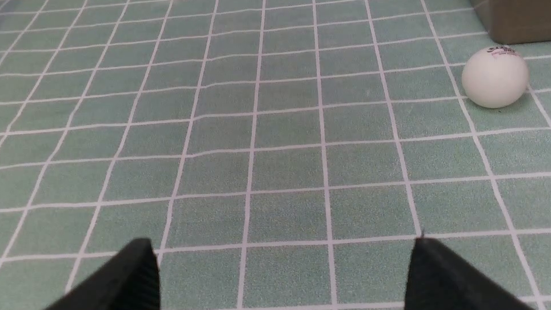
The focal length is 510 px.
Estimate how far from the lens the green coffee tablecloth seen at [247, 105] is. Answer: 38.4 centimeters
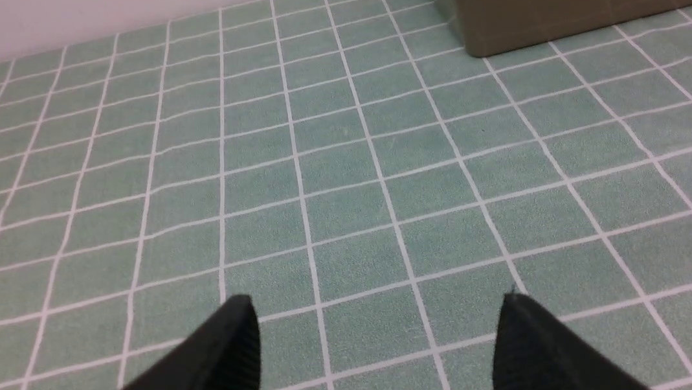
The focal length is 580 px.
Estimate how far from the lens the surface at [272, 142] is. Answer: 38.9 centimeters
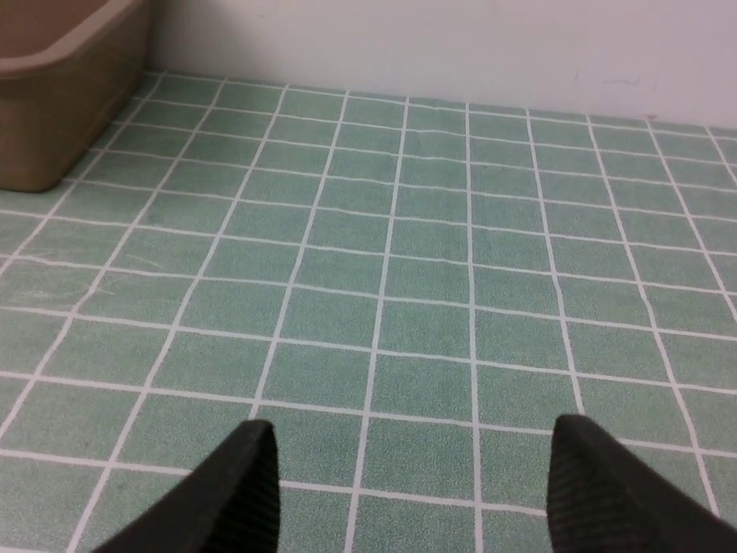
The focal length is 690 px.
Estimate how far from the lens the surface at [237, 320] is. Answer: 34.3 centimeters
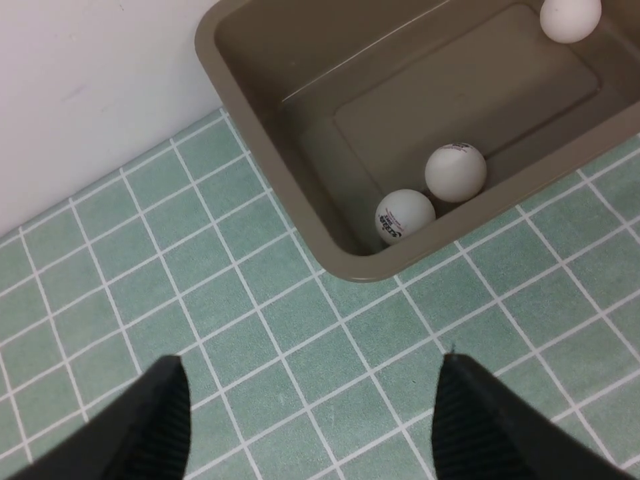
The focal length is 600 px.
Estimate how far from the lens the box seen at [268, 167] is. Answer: 36.3 centimeters
